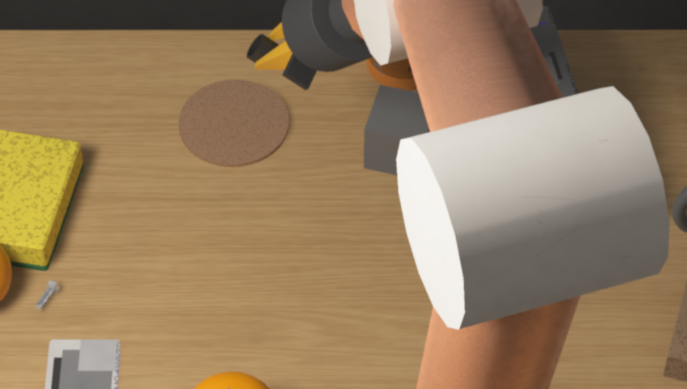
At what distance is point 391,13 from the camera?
1.315 metres

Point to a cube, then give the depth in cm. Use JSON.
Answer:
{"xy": [391, 126], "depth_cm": 169.3}

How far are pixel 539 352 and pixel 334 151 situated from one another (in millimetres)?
676

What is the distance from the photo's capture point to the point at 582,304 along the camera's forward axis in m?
1.647

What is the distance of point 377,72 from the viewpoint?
1778 mm

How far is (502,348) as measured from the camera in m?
1.070

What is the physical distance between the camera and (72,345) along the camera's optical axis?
1.622 meters

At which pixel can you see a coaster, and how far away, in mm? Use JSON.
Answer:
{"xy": [233, 123], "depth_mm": 1753}

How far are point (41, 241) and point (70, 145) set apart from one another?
0.316 ft

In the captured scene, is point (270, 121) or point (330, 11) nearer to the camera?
point (330, 11)

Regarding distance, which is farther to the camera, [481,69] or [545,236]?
[481,69]

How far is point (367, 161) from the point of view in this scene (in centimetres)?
172.2

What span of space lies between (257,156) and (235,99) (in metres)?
0.064

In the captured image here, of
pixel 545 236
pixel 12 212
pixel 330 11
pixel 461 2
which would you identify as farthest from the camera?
pixel 12 212

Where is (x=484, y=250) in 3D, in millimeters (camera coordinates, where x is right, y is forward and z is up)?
(64, 963, -25)

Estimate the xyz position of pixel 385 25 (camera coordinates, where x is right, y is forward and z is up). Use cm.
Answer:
(2.6, 132.9, 10.5)

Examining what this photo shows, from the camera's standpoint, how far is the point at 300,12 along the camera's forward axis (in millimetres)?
1469

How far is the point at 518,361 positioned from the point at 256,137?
0.692 meters

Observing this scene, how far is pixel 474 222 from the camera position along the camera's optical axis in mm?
961
